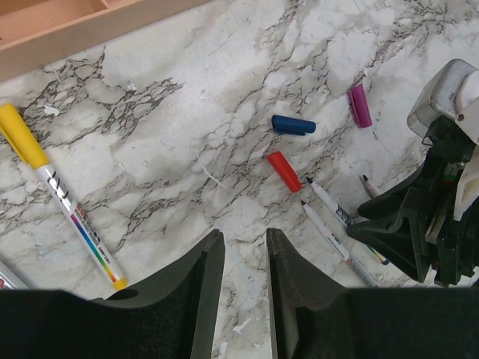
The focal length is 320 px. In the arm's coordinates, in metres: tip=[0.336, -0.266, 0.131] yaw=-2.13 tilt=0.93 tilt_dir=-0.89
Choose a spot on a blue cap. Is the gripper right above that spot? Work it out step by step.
Blue cap: pixel (293, 123)
Going straight down, the gripper lands at: (193, 217)
Offset right in the picture ≈ 0.085 m
Offset up in the picture ≈ 0.079 m
Picture right, in the arm's axes = (cos(yaw), sin(yaw)) = (cos(-2.13), sin(-2.13)) = (-0.531, -0.848)
Picture up, in the arm's axes = (-sin(yaw), cos(yaw)) = (0.848, -0.531)
Move = offset right · picture right + offset up · picture up = 0.085 · (-0.531, -0.848) + 0.079 · (0.848, -0.531) = (0.022, -0.114) m
Target = tip + move = (0.336, -0.266) + (0.022, -0.114) = (0.358, -0.380) m
Distance to move = √(0.022² + (-0.114)²) = 0.116 m
Lined up (within 0.02 m)? 0.116 ≥ 0.02, so no
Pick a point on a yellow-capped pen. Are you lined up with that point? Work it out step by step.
Yellow-capped pen: pixel (64, 197)
Going straight down, the gripper lands at: (193, 217)
Offset right in the picture ≈ -0.089 m
Offset up in the picture ≈ 0.018 m
Picture right, in the arm's axes = (cos(yaw), sin(yaw)) = (cos(-2.13), sin(-2.13)) = (-0.531, -0.848)
Picture up, in the arm's axes = (-sin(yaw), cos(yaw)) = (0.848, -0.531)
Move = offset right · picture right + offset up · picture up = -0.089 · (-0.531, -0.848) + 0.018 · (0.848, -0.531) = (0.063, 0.066) m
Target = tip + move = (0.336, -0.266) + (0.063, 0.066) = (0.399, -0.200) m
Distance to move = √(0.063² + 0.066²) = 0.091 m
Lined up (within 0.02 m)? 0.091 ≥ 0.02, so no
